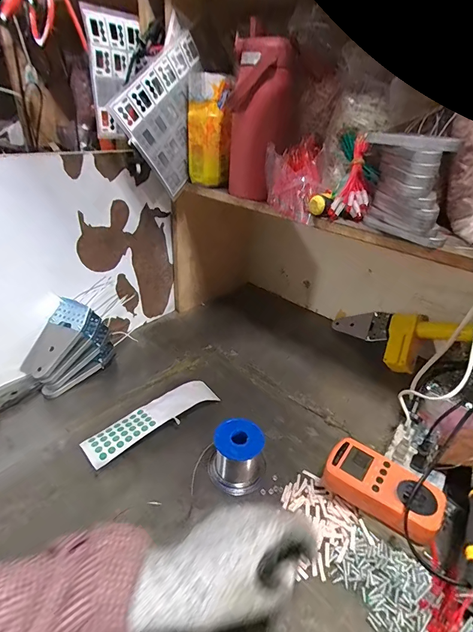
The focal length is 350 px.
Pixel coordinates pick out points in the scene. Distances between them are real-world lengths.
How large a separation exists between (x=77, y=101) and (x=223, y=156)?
535 mm

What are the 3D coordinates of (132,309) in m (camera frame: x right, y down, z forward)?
(-0.224, -0.013, 0.742)

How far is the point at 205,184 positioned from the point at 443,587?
0.642 metres

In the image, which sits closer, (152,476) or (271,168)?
(152,476)

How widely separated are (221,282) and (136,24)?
53.5 cm

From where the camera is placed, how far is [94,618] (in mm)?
236

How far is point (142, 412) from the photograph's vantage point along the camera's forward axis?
537 millimetres

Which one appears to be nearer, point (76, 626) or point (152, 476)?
point (76, 626)

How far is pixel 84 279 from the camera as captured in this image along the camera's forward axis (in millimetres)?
628

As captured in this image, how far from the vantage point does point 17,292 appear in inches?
22.36

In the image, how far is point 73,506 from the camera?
42.6cm

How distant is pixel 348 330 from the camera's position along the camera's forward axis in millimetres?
778

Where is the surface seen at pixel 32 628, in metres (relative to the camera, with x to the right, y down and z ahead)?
(-0.136, 0.207, 0.230)

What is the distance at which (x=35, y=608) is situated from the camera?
239 mm

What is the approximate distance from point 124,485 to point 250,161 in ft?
1.658

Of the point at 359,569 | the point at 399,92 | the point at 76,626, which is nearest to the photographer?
the point at 76,626

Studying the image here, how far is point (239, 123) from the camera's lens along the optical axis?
51.8 cm

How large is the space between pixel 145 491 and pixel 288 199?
0.447 meters

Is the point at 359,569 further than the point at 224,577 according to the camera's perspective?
Yes

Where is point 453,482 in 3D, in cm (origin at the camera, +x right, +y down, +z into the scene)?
(29.4, 22.5, 46.9)

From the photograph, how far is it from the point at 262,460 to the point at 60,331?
1.285 ft

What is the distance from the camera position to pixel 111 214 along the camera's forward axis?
2.044 feet

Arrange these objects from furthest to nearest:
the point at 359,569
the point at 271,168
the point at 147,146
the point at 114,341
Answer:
the point at 114,341 → the point at 147,146 → the point at 271,168 → the point at 359,569
